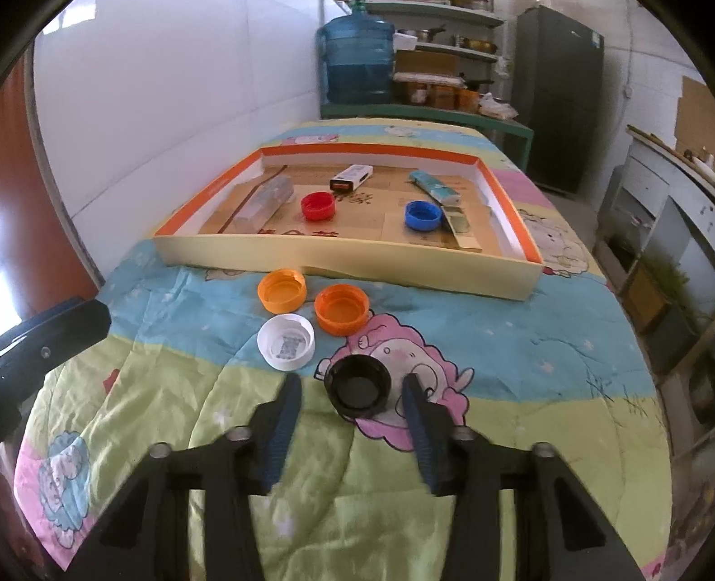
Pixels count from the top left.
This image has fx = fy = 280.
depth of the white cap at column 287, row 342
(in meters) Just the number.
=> 0.148
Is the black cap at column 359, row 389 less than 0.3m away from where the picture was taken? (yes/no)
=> yes
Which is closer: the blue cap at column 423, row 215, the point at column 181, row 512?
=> point at column 181, row 512
